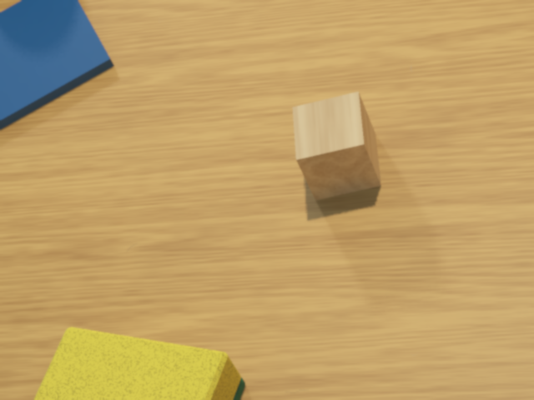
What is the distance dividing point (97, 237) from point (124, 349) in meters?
0.106

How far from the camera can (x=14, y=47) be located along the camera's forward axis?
0.950 meters

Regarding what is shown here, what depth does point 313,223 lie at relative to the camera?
0.808 meters

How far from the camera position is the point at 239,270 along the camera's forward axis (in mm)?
804

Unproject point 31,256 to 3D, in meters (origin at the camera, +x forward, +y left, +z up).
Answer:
(0.854, 0.130, -0.031)

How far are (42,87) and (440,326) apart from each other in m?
0.306

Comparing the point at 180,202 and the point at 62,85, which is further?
the point at 62,85

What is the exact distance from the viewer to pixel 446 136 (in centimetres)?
81.5

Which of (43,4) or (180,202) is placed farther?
(43,4)

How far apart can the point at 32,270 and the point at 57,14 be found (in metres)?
0.187

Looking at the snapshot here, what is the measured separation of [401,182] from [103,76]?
0.213 m

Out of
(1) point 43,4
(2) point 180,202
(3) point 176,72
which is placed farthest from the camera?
(1) point 43,4

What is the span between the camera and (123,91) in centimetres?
90.9

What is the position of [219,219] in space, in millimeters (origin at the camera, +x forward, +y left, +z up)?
(829, 26, -10)

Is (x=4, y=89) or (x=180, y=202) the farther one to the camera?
(x=4, y=89)

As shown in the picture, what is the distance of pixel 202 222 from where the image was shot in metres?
0.831

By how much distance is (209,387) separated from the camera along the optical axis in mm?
730

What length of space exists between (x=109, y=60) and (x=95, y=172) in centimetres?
7.9

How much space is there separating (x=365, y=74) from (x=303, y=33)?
0.054m

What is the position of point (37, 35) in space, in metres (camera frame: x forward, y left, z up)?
(0.950, 0.141, 0.101)

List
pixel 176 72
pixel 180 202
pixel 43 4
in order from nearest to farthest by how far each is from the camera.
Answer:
pixel 180 202
pixel 176 72
pixel 43 4

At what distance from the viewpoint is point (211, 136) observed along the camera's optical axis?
86.6 centimetres

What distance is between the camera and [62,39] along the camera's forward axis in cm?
94.1
